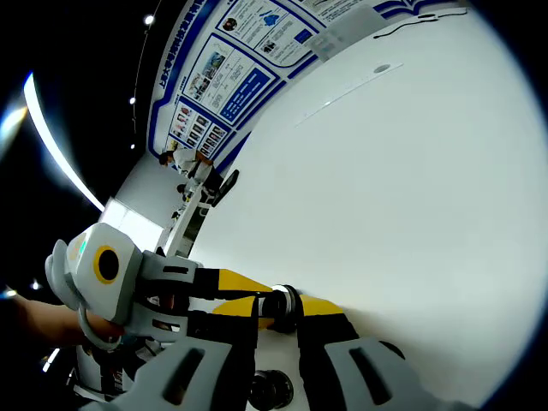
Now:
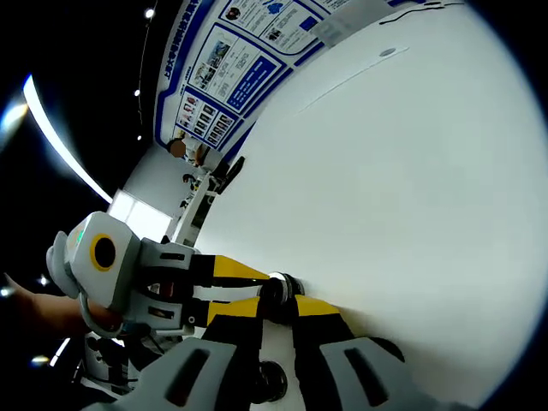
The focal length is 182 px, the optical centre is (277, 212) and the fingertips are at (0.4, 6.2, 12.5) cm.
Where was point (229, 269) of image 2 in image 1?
[234, 282]
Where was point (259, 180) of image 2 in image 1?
[255, 192]
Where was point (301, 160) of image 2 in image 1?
[298, 175]
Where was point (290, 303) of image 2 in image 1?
[294, 312]
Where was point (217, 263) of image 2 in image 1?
[222, 276]
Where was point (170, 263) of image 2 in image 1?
[173, 276]
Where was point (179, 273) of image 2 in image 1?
[182, 286]
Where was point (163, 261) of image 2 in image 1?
[166, 274]
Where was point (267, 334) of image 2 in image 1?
[271, 342]
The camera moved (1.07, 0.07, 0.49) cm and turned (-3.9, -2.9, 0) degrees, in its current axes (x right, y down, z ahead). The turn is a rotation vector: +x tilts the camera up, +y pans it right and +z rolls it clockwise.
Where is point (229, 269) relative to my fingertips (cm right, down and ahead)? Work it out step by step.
In image 1: (234, 282)
Lens distortion: small
With the camera's turn undone = (234, 282) rotated by (3.9, 2.9, 0) degrees = (244, 267)
Shift in x = 244 - 229 = 15 px
Pixels from centre = 244 - 277 = -33 px
Depth = (focal length * move right - pixels from centre * move ahead) / shift = (182 * 1.07 - (-33) * 0.49) / 15 = (194.74 - (-16.17)) / 15 = 210.91 / 15 = 14.1 cm
Right of the camera ~ -3.9 cm
Down from the camera ~ 4.6 cm
From the fingertips = (right, down, depth) - fingertips = (-3.9, 4.6, 14.1) - (0.4, 6.2, 12.5) = (-4.3, -1.6, 1.6) cm
Is that point where the fingertips would close? no
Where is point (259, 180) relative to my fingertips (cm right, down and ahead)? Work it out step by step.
In image 1: (255, 192)
Lens distortion: small
With the camera's turn undone = (255, 192) rotated by (3.9, 2.9, 0) degrees = (264, 179)
Shift in x = 264 - 259 = 5 px, too small to triangulate
Estimated depth ~ 35.7 cm
Right of the camera ~ -3.7 cm
Down from the camera ~ -6.5 cm
From the fingertips = (right, down, depth) - fingertips = (-3.7, -6.5, 35.7) - (0.4, 6.2, 12.5) = (-4.1, -12.7, 23.2) cm
Is that point where the fingertips would close? no
